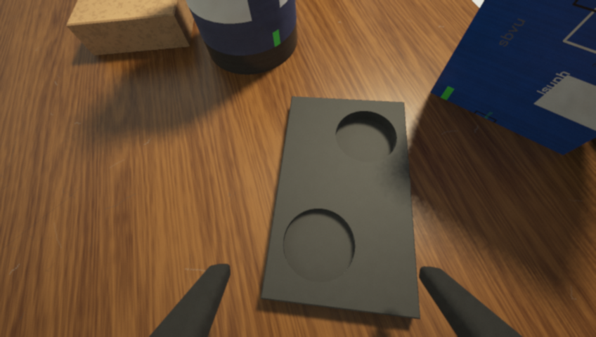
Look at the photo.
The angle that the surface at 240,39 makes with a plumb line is 0°.
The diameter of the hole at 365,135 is 3 cm.
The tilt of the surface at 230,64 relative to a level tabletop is 90°.
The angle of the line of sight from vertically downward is 25°.
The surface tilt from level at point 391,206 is 0°.
